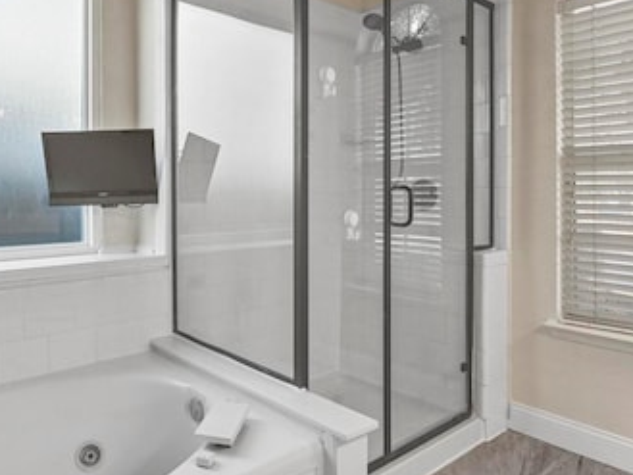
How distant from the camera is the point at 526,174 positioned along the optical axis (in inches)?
108

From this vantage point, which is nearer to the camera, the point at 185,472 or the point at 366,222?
the point at 185,472

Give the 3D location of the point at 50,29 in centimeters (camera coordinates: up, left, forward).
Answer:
(93, 119, 208)

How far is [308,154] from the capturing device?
5.92 feet

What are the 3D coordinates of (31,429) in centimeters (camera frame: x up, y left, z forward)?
(-69, 102, 175)

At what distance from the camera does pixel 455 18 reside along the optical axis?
256 centimetres

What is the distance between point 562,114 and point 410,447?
1667 millimetres

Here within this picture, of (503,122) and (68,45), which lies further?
(503,122)

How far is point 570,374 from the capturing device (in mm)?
2688

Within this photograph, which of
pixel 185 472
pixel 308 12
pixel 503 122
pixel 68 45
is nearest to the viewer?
pixel 185 472

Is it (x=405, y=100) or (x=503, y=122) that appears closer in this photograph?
(x=405, y=100)

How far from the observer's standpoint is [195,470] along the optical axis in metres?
1.33

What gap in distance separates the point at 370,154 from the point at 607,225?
1157 mm

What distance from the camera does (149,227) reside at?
235cm

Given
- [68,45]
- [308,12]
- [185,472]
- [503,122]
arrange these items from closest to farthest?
[185,472]
[308,12]
[68,45]
[503,122]

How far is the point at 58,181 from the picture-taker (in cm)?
200

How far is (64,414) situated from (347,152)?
148cm

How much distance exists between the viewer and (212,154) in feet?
6.90

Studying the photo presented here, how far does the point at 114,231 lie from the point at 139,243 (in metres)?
0.14

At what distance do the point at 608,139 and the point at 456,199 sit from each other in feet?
2.20

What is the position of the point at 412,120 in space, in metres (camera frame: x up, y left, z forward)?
(0.52, -0.40, 2.35)

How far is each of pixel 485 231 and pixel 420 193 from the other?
1.90 ft

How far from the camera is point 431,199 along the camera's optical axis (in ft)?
8.10
